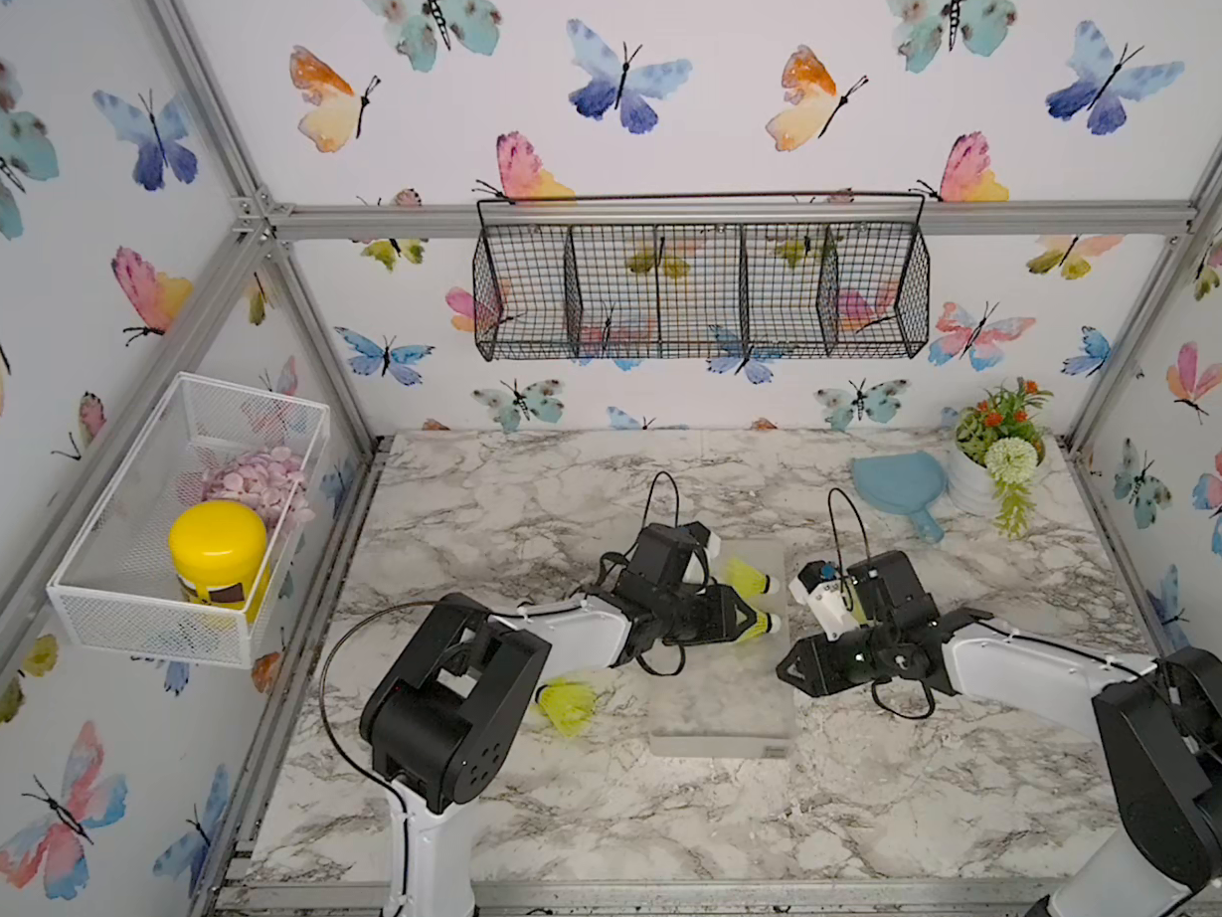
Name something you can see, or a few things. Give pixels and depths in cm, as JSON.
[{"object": "yellow lidded jar", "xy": [219, 549], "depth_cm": 64.1}, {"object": "white potted artificial plant", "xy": [1000, 443], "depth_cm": 101.9}, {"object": "pink flower ball", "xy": [272, 481], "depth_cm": 70.5}]
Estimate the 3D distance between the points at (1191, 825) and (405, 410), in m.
1.139
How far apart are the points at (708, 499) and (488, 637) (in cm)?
63.2
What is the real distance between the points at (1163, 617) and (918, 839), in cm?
52.0
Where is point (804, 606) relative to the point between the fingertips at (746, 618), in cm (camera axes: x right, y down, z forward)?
6.0, -2.7, -9.7
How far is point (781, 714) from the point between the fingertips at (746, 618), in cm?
12.7
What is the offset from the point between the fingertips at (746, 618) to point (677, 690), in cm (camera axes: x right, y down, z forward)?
-8.8, 9.0, -1.4
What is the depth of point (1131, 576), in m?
1.126
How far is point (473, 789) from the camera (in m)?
0.533
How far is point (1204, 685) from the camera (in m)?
0.494
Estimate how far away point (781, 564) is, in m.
1.014
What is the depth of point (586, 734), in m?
0.923
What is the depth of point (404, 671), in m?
0.539
